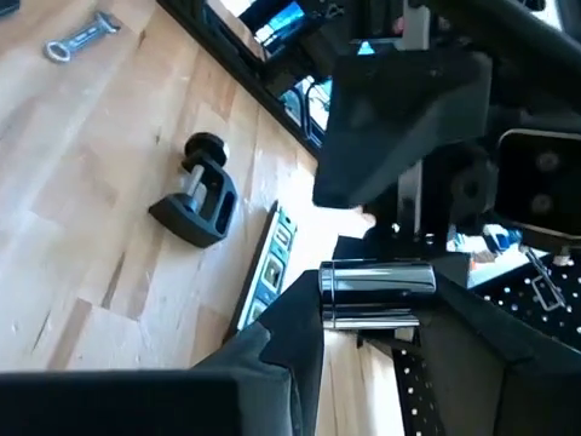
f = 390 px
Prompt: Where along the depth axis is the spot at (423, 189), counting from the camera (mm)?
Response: 166 mm

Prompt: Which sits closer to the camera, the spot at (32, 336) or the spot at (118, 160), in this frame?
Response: the spot at (32, 336)

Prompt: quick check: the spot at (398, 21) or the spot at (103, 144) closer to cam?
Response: the spot at (398, 21)

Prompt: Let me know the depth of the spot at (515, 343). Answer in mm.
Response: 60 mm

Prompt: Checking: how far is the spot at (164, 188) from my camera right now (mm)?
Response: 354 mm

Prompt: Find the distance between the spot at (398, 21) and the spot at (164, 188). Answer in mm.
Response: 257 mm

